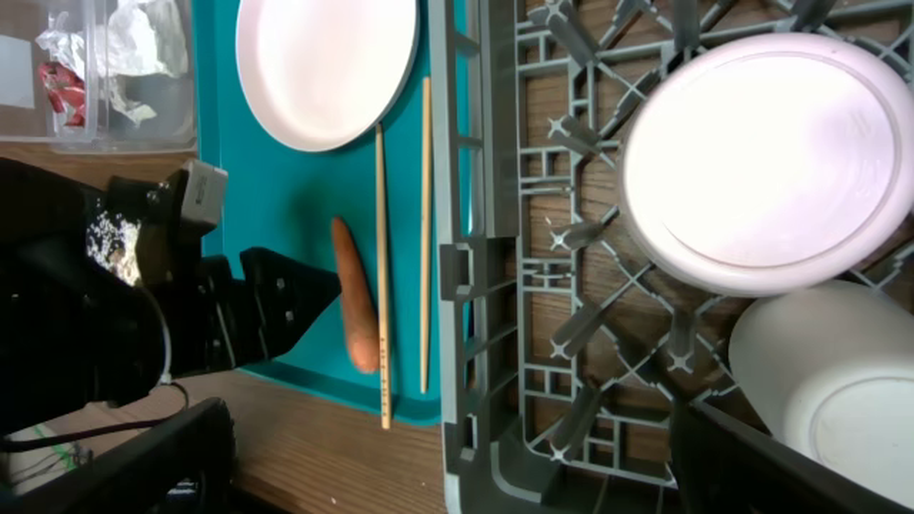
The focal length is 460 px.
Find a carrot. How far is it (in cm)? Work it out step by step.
Location: (360, 319)
Edge pixels: (347, 227), (368, 371)
Size in the image = √((368 - 347)² + (371 - 227)²) = 146 px
Actual size ≈ 11.7 cm
Depth = focal length × actual size / size in the image = 460 × 11.7 / 146 = 36.9 cm
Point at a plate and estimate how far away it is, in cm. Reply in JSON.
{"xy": [324, 52], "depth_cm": 37.9}
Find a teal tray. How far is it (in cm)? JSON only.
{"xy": [293, 187], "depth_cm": 41.6}
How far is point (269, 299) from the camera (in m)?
0.278
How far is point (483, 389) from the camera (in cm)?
26.9
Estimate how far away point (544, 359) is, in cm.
31.3
